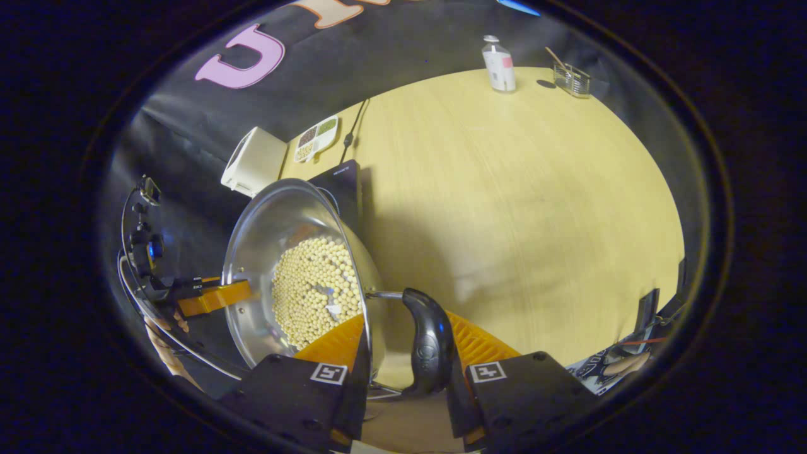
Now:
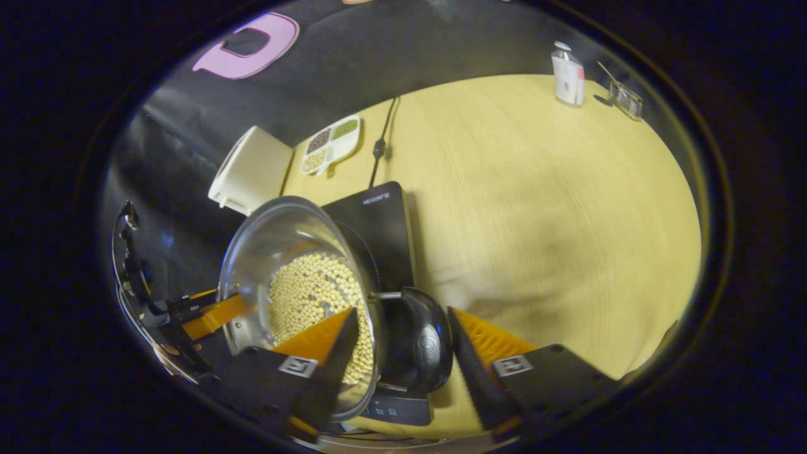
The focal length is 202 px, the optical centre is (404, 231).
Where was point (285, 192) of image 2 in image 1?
[282, 176]
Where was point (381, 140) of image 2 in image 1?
[350, 133]
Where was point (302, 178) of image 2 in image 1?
[295, 165]
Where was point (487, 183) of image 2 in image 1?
[418, 156]
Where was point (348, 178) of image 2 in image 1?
[328, 162]
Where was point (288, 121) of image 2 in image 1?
[282, 121]
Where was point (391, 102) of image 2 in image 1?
[361, 104]
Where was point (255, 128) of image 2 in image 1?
[256, 128]
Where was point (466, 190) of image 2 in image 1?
[404, 162]
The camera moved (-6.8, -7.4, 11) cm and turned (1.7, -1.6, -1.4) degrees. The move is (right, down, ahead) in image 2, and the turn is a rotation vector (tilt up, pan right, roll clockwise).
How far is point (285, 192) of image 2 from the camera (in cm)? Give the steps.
Same point in image 1: (282, 176)
Lens distortion: too large to triangulate
Depth ≈ 42.7 cm
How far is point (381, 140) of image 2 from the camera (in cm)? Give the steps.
Same point in image 1: (350, 133)
Lens distortion: too large to triangulate
Depth ≈ 30.6 cm
